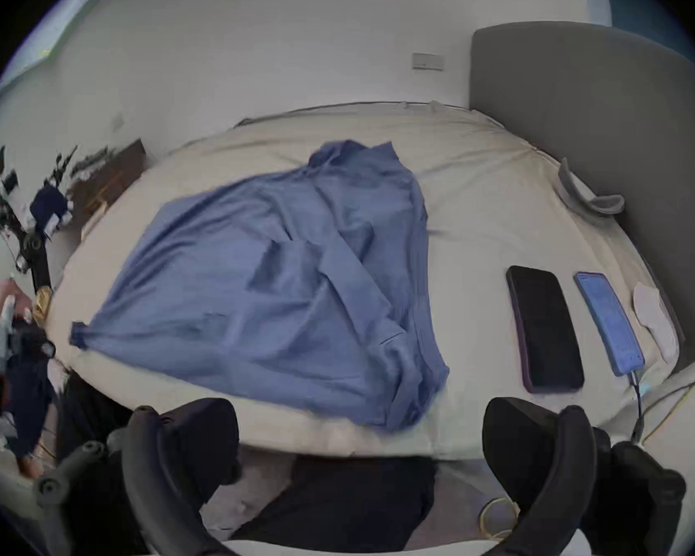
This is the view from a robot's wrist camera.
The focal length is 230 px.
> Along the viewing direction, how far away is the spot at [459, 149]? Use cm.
Approx. 50.5 cm.
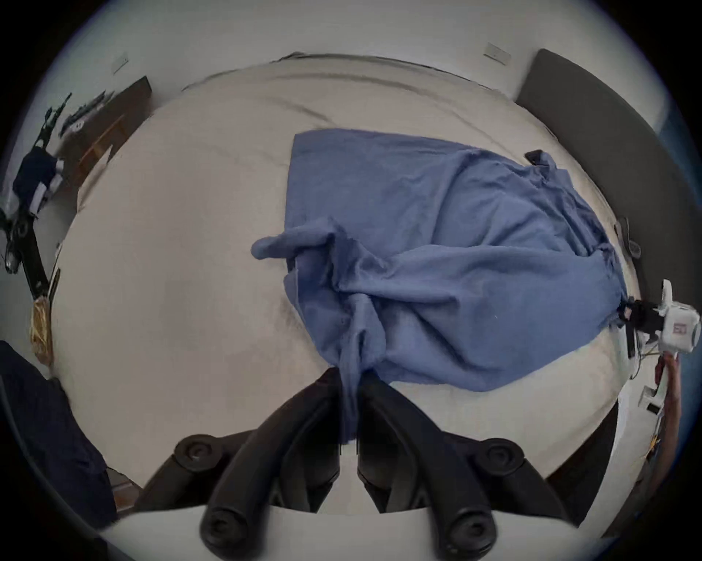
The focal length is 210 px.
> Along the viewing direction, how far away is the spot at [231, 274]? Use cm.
Approx. 17.9 cm.
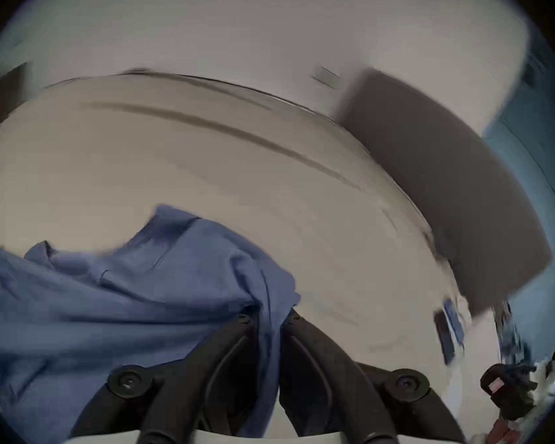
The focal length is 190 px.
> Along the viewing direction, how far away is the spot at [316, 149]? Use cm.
Approx. 57.3 cm.
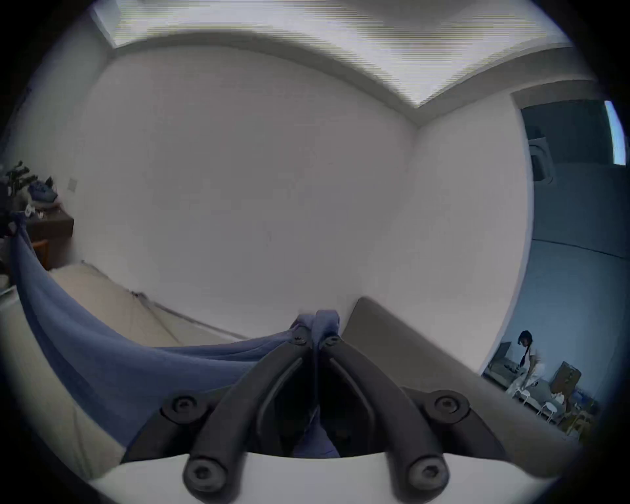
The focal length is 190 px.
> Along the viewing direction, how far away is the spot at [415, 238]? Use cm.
Approx. 92.0 cm.
